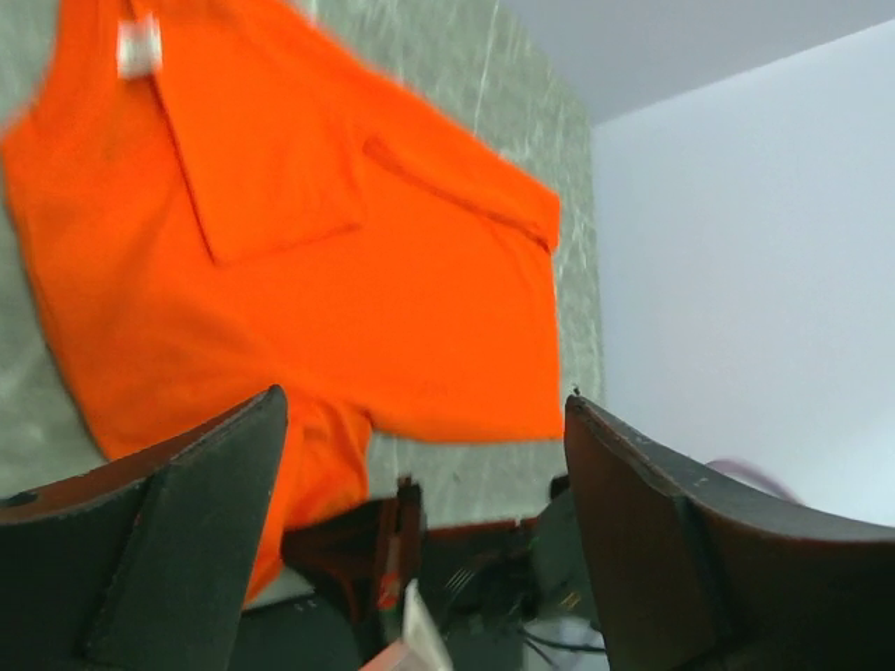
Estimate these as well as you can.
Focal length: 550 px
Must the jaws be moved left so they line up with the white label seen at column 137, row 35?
yes

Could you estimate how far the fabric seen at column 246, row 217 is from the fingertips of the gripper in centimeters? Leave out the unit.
26.9

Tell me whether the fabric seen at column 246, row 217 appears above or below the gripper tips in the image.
above

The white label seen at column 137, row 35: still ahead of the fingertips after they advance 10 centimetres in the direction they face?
yes

